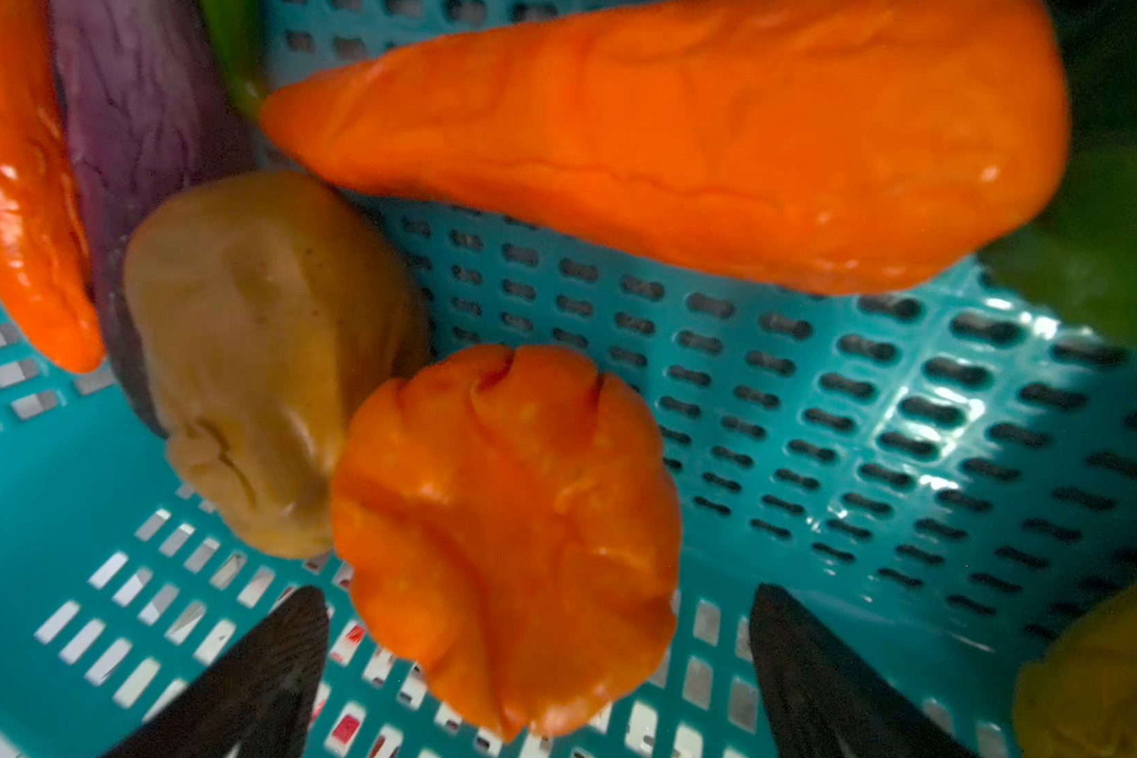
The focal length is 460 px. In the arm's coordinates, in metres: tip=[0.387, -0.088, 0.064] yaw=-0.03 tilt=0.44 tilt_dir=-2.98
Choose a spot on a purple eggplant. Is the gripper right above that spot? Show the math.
Purple eggplant: pixel (157, 132)
Spot straight below the gripper: (532, 613)
Gap right in the picture ~ -0.101 m
Gap up in the picture ~ 0.076 m
Picture right, in the arm's axes = (cos(yaw), sin(yaw)) = (cos(-0.03), sin(-0.03)) = (1.000, -0.030)
Picture up, in the arm's axes = (-sin(yaw), cos(yaw)) = (0.030, 1.000)
Move = gap right * picture right + gap up * picture up = -0.101 * (1.000, -0.030) + 0.076 * (0.030, 1.000) = (-0.099, 0.079) m
New position = tip + move = (0.387, -0.088) + (-0.099, 0.079) = (0.288, -0.009) m
Length of the move = sqrt((-0.099)**2 + 0.079**2) = 0.127 m
Lined up (within 0.02 m)? 0.127 >= 0.02, so no
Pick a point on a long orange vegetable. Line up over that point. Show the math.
Long orange vegetable: pixel (813, 132)
Spot straight below the gripper: (532, 613)
Gap right in the picture ~ 0.027 m
Gap up in the picture ~ 0.085 m
Picture right, in the arm's axes = (cos(yaw), sin(yaw)) = (cos(-0.03), sin(-0.03)) = (1.000, -0.030)
Picture up, in the arm's axes = (-sin(yaw), cos(yaw)) = (0.030, 1.000)
Move = gap right * picture right + gap up * picture up = 0.027 * (1.000, -0.030) + 0.085 * (0.030, 1.000) = (0.030, 0.084) m
New position = tip + move = (0.387, -0.088) + (0.030, 0.084) = (0.417, -0.004) m
Length of the move = sqrt(0.030**2 + 0.084**2) = 0.089 m
Lined up before the move (within 0.02 m)? 0.089 >= 0.02, so no
